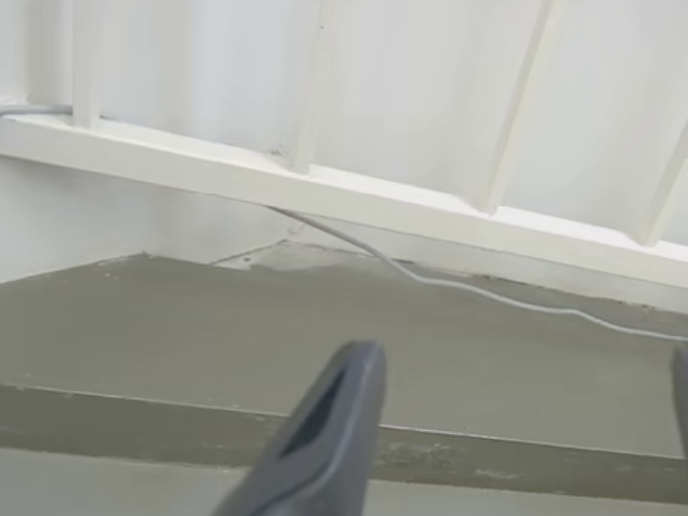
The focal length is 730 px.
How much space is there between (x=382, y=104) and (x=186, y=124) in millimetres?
244

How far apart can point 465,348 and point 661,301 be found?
36.6 centimetres

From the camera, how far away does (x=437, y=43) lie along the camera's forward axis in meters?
0.902

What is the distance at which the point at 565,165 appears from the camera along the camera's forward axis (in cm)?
97.4

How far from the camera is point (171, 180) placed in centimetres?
71.8

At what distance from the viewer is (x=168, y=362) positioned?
0.730 m

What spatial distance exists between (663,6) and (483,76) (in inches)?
9.44

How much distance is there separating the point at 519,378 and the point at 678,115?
1.433 feet

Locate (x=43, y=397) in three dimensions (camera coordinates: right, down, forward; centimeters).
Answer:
(-25.5, 12.3, 67.7)

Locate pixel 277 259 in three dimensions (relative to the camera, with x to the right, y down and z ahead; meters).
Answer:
(-0.079, 0.003, 0.938)

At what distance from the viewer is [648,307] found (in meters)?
1.009

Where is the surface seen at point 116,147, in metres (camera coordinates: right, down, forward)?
(-0.195, -0.095, 0.701)

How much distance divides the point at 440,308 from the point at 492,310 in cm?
7.3

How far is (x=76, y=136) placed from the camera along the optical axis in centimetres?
69.5

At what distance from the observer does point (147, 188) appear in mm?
850

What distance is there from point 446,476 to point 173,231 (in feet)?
1.391

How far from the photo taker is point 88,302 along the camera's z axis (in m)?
0.791

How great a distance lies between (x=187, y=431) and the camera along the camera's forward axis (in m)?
0.696
